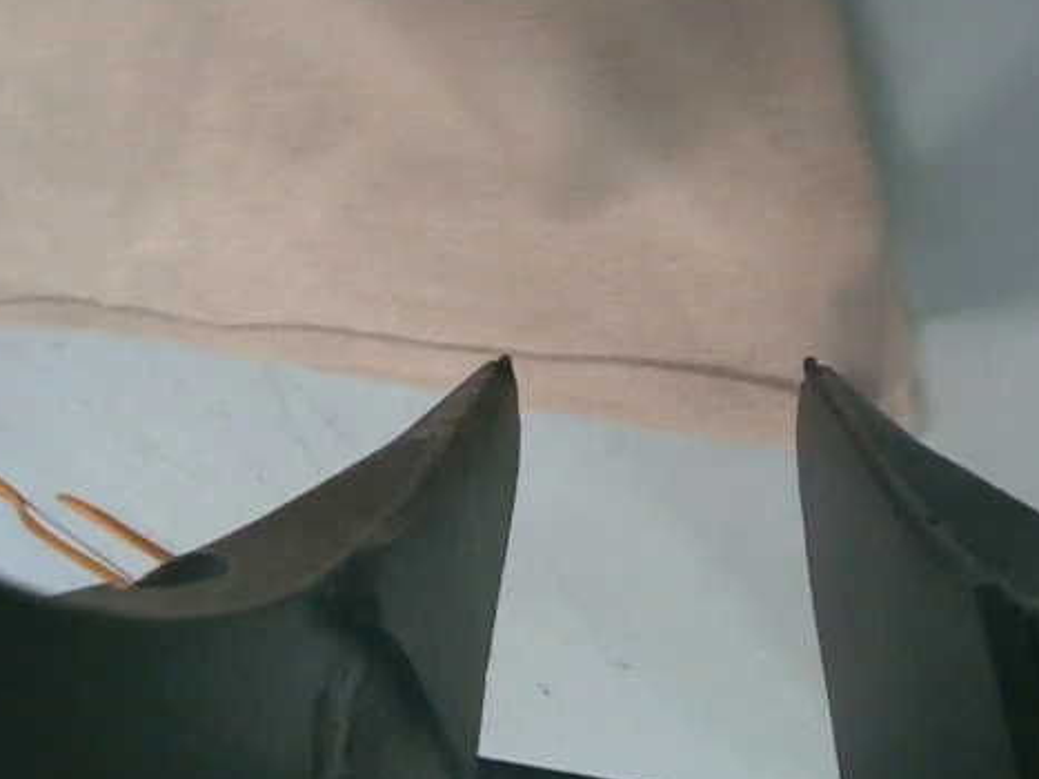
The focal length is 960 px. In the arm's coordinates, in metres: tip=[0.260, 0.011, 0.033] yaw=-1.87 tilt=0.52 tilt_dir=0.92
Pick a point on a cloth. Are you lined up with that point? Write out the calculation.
Cloth: at (274, 47)
Going straight down, the gripper lands at: (713, 302)
Error right in the image ≈ -0.087 m
Error up in the image ≈ 0.028 m
Image right, in the arm's axes = (cos(yaw), sin(yaw)) = (cos(-1.87), sin(-1.87)) = (-0.295, -0.956)
Image up, in the arm's axes = (-sin(yaw), cos(yaw)) = (0.956, -0.295)
Move = error right × image right + error up × image up = -0.087 × (-0.295, -0.956) + 0.028 × (0.956, -0.295) = (0.052, 0.075) m
Goal = tip + move = (0.260, 0.011) + (0.052, 0.075) = (0.312, 0.086) m
Distance to move = √(0.052² + 0.075²) = 0.091 m
Lined up (within 0.02 m)? 0.091 ≥ 0.02, so no
